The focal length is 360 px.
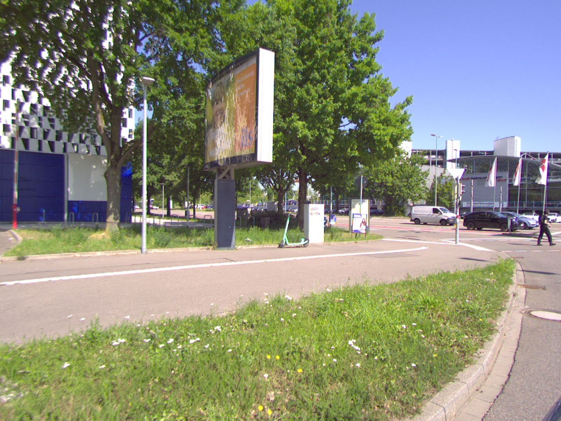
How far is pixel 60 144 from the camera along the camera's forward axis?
30.4 m

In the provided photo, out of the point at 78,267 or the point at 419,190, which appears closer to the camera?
the point at 78,267

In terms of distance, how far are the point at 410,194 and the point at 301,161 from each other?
141ft

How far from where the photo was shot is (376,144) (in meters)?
20.8

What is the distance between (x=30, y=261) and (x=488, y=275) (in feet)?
33.4

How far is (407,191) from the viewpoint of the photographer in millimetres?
59247

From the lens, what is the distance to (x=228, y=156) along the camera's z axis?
10916 millimetres

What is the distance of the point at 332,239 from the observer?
1460cm

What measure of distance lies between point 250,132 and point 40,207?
21.8 meters

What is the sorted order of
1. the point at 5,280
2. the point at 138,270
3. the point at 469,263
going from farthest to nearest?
the point at 469,263, the point at 138,270, the point at 5,280

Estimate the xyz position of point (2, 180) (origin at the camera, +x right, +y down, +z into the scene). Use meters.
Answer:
(-17.85, -1.85, 23.76)

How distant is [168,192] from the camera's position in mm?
48829

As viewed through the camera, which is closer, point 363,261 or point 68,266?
point 68,266

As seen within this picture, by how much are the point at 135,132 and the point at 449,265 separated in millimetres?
16167

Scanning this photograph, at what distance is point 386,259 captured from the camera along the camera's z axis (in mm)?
10128

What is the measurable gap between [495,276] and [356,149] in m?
13.7

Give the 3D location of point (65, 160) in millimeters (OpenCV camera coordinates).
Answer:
(-11567, -2582, 19811)

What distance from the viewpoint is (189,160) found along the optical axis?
792 inches

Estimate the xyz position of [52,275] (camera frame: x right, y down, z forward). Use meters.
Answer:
(-4.35, 1.20, 7.05)

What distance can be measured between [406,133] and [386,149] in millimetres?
1587

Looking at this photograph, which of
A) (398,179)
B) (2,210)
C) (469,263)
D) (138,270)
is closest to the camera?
(138,270)

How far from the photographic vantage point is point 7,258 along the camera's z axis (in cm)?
851
